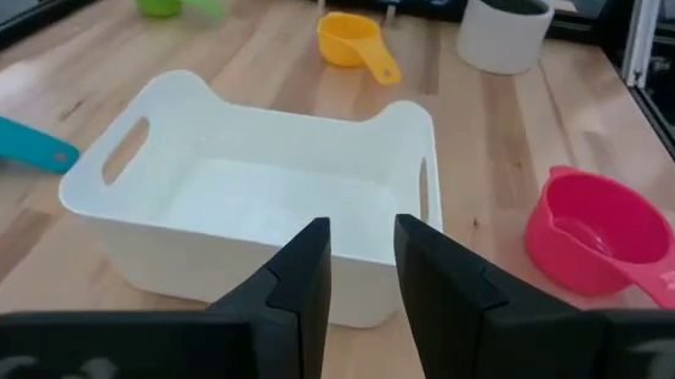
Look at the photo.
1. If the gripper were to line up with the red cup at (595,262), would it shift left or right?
Right!
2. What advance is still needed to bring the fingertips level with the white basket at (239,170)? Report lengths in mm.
224 mm.
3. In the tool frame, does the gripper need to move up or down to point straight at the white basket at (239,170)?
You'd move down.
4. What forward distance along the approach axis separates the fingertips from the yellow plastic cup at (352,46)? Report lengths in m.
Estimated 0.41 m.
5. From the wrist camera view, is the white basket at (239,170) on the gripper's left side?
yes
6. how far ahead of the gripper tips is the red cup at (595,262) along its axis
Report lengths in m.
About 0.12 m, forward only.
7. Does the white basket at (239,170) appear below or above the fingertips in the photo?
The white basket at (239,170) appears above the fingertips in the photo.
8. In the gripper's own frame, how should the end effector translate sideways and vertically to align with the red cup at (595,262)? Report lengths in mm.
The gripper should go 165 mm to the right and 91 mm down.
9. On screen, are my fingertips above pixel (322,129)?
No.
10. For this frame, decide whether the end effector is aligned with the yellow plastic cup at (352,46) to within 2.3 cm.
no
